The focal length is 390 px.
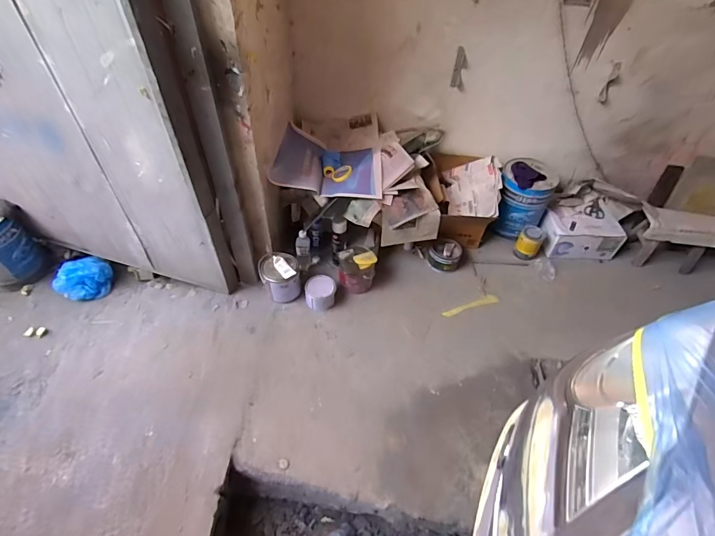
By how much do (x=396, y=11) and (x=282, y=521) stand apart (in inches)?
81.92

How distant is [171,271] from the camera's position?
1.856 metres

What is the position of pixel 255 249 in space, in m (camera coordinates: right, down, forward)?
(-0.465, -0.086, 1.776)

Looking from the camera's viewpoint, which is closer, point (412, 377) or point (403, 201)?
point (412, 377)

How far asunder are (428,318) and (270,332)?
0.700m

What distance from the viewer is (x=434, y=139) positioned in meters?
1.900

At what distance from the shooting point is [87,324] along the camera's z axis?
1.873m

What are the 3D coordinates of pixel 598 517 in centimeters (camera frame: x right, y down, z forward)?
(37.2, 38.5, 60.0)

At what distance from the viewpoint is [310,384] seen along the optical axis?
1.542 metres

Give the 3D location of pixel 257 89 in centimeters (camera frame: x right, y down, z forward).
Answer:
(-34.8, -62.3, 135.4)

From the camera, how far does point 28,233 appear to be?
196.6 cm

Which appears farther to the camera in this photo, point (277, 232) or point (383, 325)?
point (277, 232)

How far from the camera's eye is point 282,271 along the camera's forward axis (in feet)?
5.492

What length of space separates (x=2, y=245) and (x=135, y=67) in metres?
1.458

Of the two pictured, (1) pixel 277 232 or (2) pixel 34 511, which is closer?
(2) pixel 34 511

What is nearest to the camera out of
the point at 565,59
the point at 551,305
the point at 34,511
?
the point at 34,511

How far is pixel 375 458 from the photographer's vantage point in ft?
4.323

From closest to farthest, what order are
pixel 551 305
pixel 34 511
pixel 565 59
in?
pixel 34 511 → pixel 565 59 → pixel 551 305

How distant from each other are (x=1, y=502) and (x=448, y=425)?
1556mm

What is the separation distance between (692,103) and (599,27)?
1.946 ft

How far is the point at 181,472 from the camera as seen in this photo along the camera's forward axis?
1.287 meters

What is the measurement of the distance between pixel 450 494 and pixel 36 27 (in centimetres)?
194.3

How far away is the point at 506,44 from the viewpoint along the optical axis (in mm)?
1713
